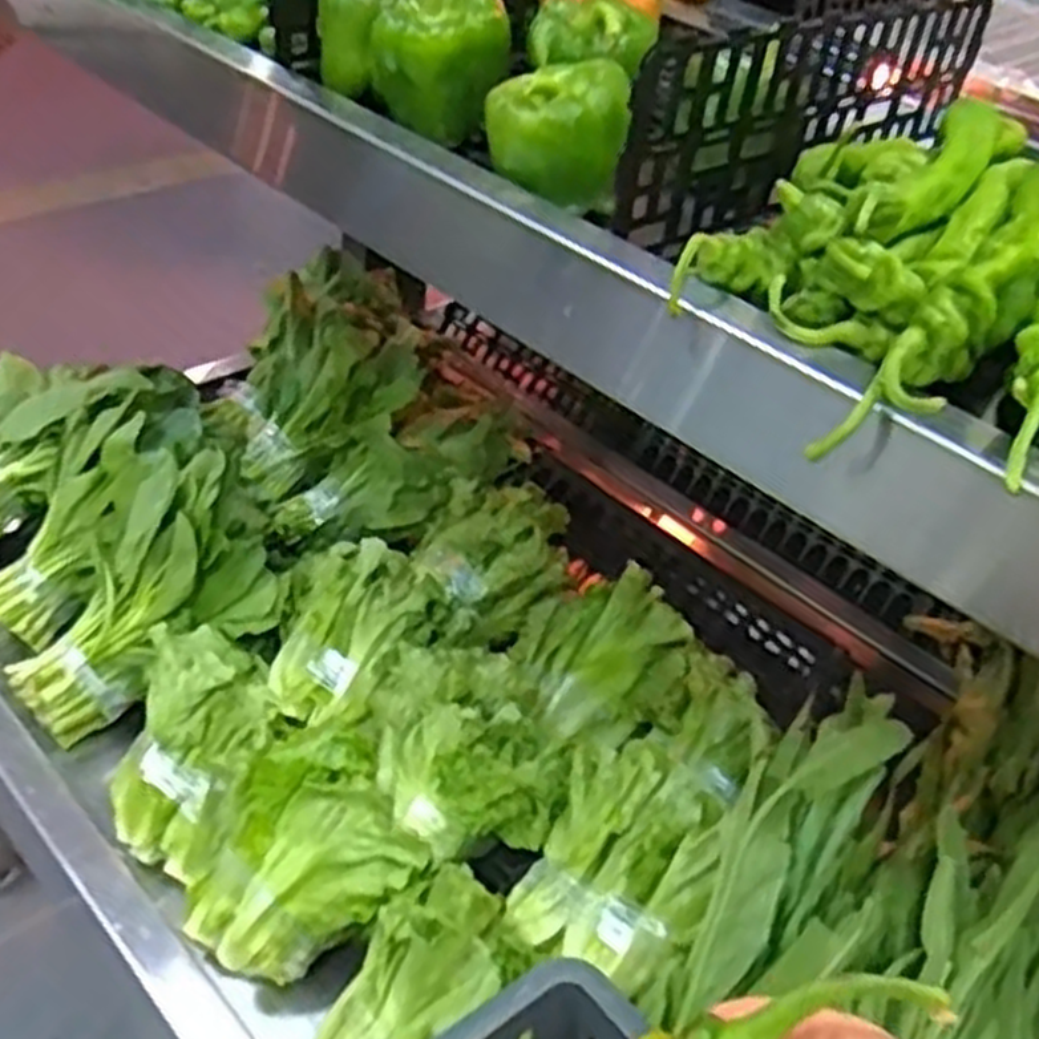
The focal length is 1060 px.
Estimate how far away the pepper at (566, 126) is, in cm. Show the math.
Endpoints: (580, 60), (580, 213)
Actual size ≈ 8.6 cm
Size in the image = 213 - 60 = 153 px
Distance = focal length · actual size / size in the image = 1060 · 8.6 / 153 = 59.6 cm
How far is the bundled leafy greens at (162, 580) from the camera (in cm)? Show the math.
Endpoints: (5, 674), (264, 520)
Actual size ≈ 25.2 cm
Size in the image = √((264 - 5)² + (674 - 520)²) = 301 px
Distance = focal length · actual size / size in the image = 1060 · 25.2 / 301 = 88.7 cm
